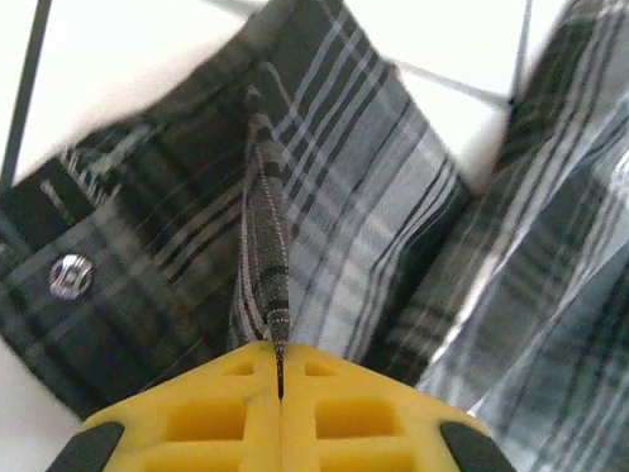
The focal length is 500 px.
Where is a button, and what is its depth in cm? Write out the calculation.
Location: (70, 277)
Endpoints: (70, 254), (70, 299)
Size in pixels = 299 − 254 = 45 px
Actual size ≈ 1.3 cm
Distance = focal length × actual size / size in pixels = 500 × 1.3 / 45 = 14.4 cm
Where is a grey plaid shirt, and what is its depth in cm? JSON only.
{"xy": [205, 189], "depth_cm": 16.5}
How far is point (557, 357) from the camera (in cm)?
23.3
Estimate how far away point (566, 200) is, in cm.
22.4
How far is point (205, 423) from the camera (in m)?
0.072
